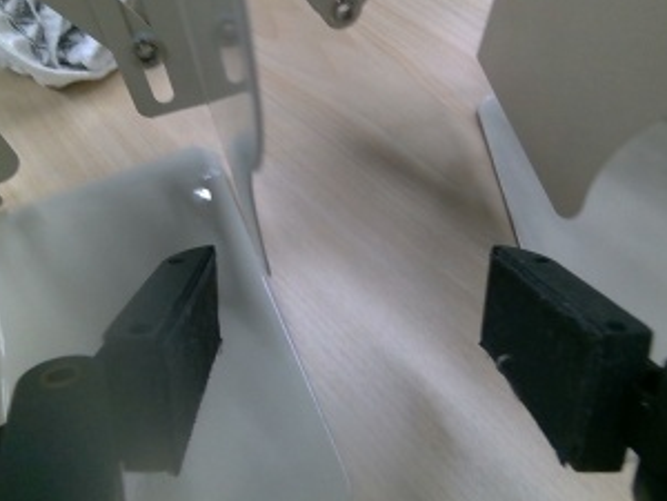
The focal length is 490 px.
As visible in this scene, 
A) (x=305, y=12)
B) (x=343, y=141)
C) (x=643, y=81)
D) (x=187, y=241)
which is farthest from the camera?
(x=305, y=12)

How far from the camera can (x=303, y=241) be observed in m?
0.165

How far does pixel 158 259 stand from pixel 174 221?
0.052ft

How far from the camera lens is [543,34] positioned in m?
0.157

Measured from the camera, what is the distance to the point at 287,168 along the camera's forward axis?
0.182 metres

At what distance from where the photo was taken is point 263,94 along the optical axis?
0.203 meters

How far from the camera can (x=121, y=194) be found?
0.176 m

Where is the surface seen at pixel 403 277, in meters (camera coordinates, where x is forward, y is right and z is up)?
(0.159, 0.022, -0.009)

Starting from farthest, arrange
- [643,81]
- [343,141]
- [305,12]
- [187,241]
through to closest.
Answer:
[305,12] → [343,141] → [187,241] → [643,81]

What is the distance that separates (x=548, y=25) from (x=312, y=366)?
0.129m

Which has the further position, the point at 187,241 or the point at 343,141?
the point at 343,141

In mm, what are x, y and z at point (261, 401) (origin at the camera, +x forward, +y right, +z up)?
(137, -21, -43)

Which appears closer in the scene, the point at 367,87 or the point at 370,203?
the point at 370,203

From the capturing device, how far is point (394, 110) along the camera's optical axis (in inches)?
7.80

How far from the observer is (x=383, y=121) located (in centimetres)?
19.5

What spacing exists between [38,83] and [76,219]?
0.274ft

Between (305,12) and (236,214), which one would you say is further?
(305,12)

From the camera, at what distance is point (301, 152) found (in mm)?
186

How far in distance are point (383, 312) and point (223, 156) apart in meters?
0.087

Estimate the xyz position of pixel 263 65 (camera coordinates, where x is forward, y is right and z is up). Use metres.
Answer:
(0.212, -0.031, 0.082)

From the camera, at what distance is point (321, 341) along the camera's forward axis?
5.79 inches

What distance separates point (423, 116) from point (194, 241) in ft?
0.337

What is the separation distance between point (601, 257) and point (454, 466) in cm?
8.5
